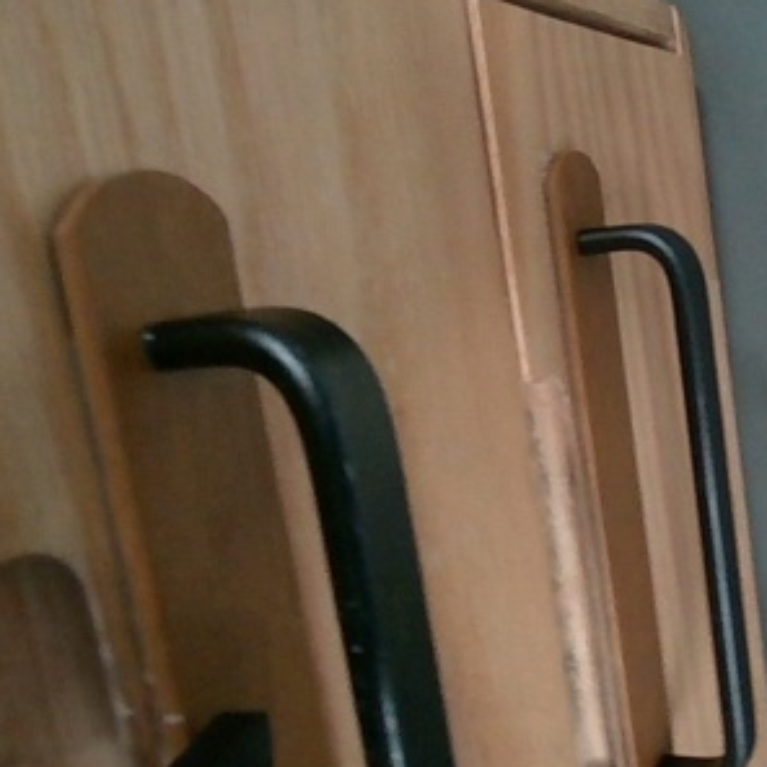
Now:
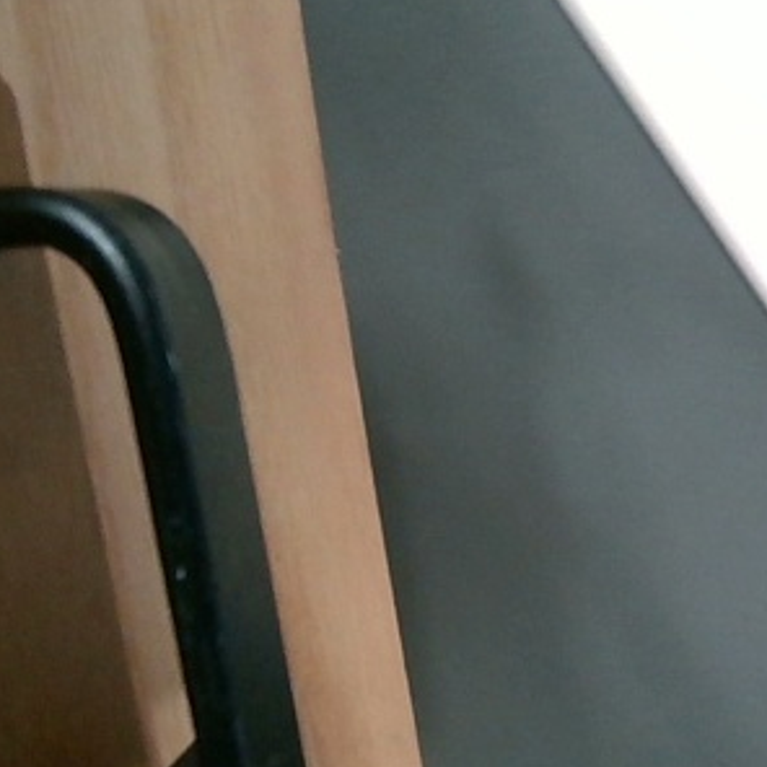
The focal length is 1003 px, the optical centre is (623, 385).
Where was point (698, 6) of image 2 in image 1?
out of view
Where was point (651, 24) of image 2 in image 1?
out of view
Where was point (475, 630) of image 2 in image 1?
out of view
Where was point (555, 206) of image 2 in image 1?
out of view
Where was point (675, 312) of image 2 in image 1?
out of view
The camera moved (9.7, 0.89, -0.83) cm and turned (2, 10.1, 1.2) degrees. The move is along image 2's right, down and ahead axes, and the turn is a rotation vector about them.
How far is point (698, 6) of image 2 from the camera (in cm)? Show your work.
Match in image 1: out of view, so can't triangulate
Estimated depth ≈ 35.8 cm
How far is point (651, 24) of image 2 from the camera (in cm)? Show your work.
Match in image 1: out of view, so can't triangulate
Estimated depth ≈ 36.3 cm
